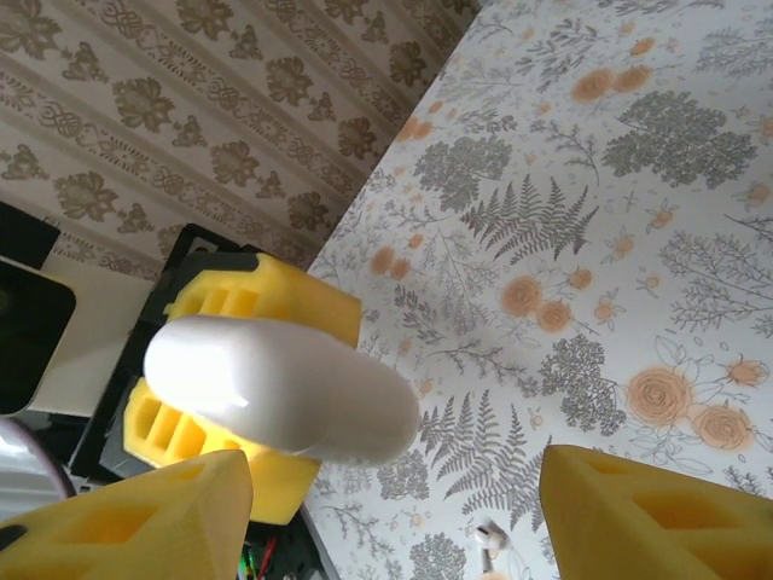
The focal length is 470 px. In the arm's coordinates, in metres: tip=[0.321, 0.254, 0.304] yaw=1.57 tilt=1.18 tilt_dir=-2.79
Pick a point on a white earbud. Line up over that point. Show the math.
White earbud: at (489, 539)
Where the gripper would land: (715, 562)
Offset right in the picture ≈ -0.149 m
Offset up in the picture ≈ 0.027 m
Picture right, in the arm's axes = (cos(yaw), sin(yaw)) = (cos(1.57), sin(1.57)) = (0.001, 1.000)
Picture up, in the arm's axes = (-sin(yaw), cos(yaw)) = (-1.000, 0.001)
Move = offset right * picture right + offset up * picture up = -0.149 * (0.001, 1.000) + 0.027 * (-1.000, 0.001) = (-0.027, -0.149) m
New position = tip + move = (0.321, 0.254) + (-0.027, -0.149) = (0.294, 0.105) m
Length of the move = sqrt((-0.027)^2 + (-0.149)^2) = 0.151 m
Lined up before the move (within 0.02 m)? 0.151 >= 0.02, so no
